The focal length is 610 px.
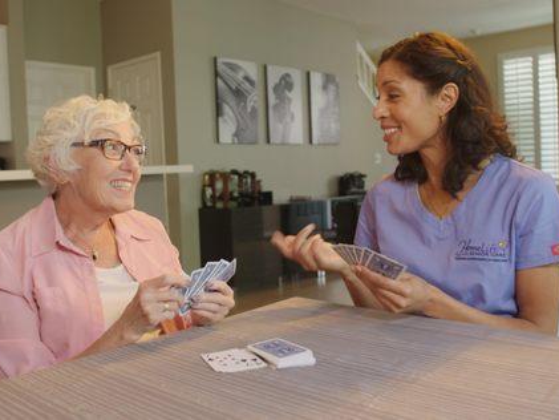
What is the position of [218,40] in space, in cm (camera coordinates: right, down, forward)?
(-64, -178, 641)

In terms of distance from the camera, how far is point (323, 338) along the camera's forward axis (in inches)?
52.2

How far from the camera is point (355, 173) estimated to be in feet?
26.9

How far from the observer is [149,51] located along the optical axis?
6254 mm

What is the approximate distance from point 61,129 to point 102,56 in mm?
5660

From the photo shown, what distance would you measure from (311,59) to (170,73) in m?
2.27

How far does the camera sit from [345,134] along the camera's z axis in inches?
327

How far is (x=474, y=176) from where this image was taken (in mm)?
1696

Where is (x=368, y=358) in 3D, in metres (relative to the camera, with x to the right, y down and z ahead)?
(0.17, 0.28, 1.18)

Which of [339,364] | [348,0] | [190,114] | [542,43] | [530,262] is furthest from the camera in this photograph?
[542,43]

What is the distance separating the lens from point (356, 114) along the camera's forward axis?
8.53m

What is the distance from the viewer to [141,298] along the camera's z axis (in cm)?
133

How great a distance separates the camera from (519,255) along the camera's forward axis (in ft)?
5.18

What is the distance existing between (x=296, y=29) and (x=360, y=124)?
1.78 meters

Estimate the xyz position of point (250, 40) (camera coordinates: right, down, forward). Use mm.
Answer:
(-324, -1868, 6766)

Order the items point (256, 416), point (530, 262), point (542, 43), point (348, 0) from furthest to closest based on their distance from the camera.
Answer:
point (542, 43) → point (348, 0) → point (530, 262) → point (256, 416)

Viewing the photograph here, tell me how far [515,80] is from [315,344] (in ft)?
30.7

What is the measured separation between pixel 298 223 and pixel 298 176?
97cm

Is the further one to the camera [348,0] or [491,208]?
[348,0]

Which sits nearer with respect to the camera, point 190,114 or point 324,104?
point 190,114

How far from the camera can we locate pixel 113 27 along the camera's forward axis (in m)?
6.74

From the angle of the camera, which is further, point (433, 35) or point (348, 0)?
point (348, 0)

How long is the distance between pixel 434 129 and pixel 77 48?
5.86m
